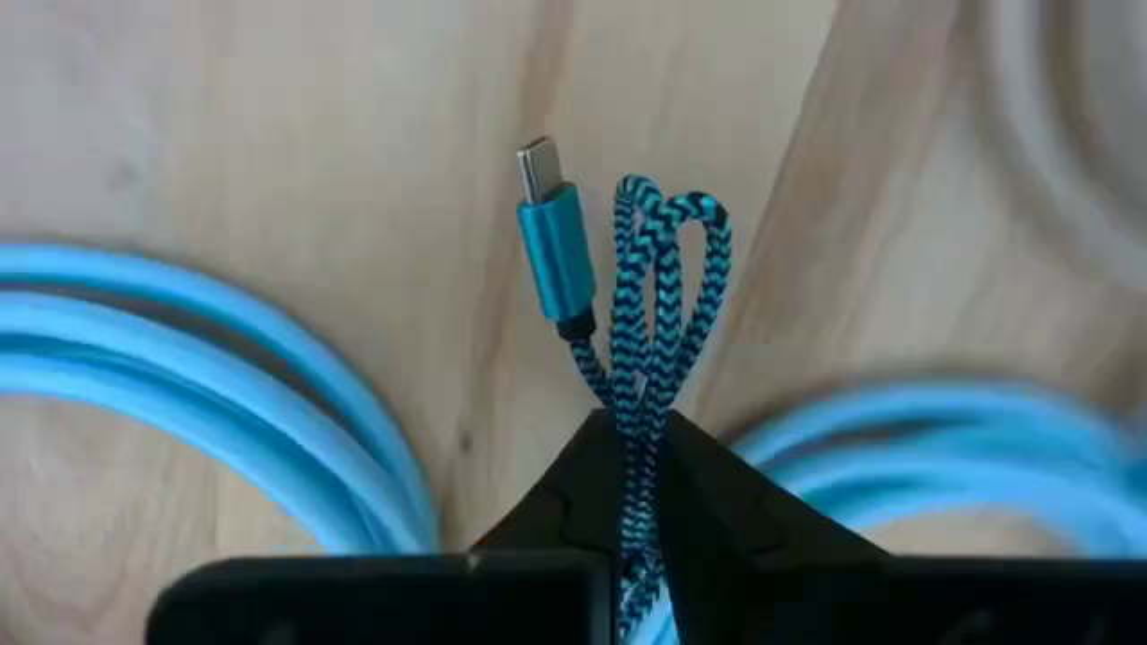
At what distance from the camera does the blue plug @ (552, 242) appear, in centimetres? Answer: 8.9 cm, roughly.
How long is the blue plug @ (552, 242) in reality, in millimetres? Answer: Somewhere around 32 mm.
